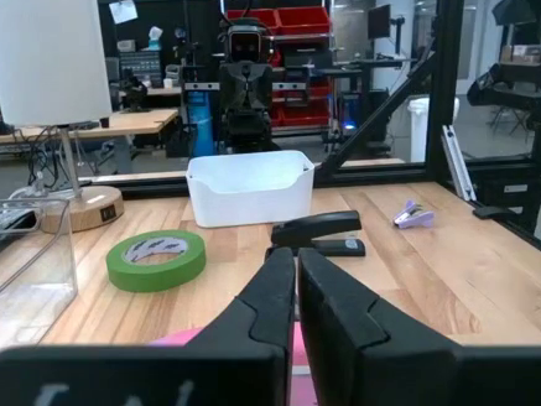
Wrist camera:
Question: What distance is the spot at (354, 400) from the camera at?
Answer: 6.5 cm

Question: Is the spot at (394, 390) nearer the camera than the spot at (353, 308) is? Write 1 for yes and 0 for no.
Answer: 1

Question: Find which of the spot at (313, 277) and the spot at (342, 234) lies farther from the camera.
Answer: The spot at (342, 234)

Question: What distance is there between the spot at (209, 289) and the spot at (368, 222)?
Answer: 27.8 cm

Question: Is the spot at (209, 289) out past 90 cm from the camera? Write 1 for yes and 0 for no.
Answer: 0

